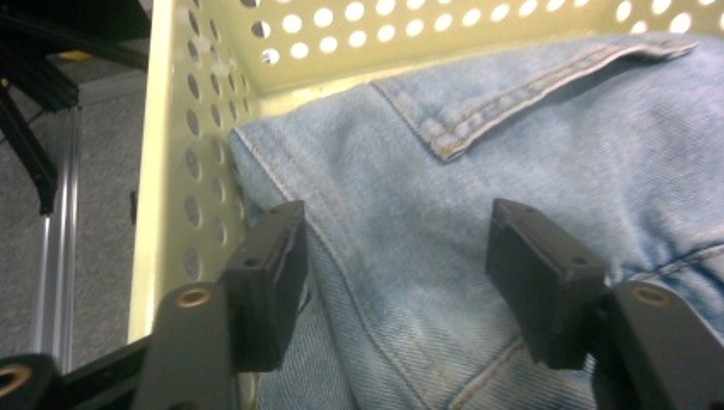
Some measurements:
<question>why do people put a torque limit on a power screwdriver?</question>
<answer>It stops the driver from overtightening and stripping the screw or its threads.</answer>
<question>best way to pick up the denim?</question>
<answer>pinch a raised fold and lift slowly</answer>
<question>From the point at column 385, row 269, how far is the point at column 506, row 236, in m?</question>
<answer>around 0.040 m</answer>
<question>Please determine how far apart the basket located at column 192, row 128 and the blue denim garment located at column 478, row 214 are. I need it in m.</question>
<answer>around 0.089 m</answer>
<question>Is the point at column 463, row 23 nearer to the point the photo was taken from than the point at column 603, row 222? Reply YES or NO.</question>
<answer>NO</answer>
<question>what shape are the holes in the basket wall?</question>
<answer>round to oval</answer>
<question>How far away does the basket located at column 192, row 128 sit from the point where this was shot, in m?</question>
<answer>around 0.114 m</answer>
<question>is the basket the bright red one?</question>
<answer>No, the basket is pale yellow-green.</answer>
